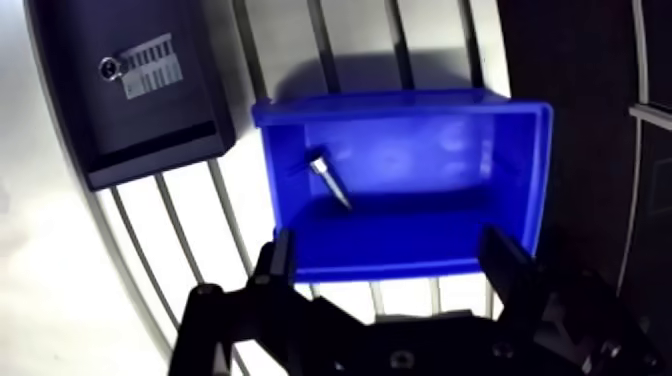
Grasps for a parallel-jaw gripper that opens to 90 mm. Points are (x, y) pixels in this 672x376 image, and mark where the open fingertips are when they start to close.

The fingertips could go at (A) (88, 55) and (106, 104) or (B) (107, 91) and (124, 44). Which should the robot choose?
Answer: B

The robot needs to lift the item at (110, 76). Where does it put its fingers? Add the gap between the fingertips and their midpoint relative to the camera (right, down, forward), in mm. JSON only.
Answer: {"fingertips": [[112, 43], [118, 93]], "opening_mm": 38, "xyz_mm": [-153, -92, 245]}

